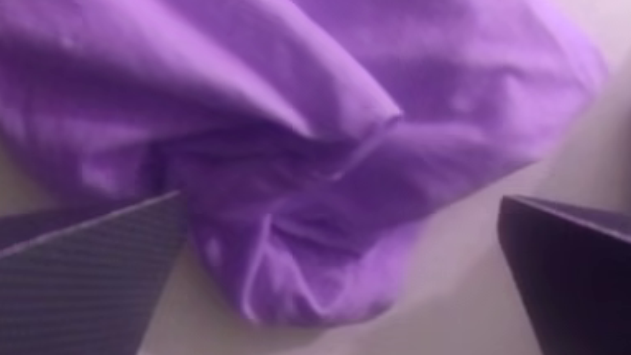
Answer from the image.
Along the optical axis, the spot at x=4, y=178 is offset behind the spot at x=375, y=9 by 5.1 cm.
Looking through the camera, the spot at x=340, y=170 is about 18.6 cm away.
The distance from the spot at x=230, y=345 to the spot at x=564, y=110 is 17.3 cm.
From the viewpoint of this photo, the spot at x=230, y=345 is 24.8 cm away.
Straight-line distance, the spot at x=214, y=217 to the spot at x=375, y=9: 9.5 cm.
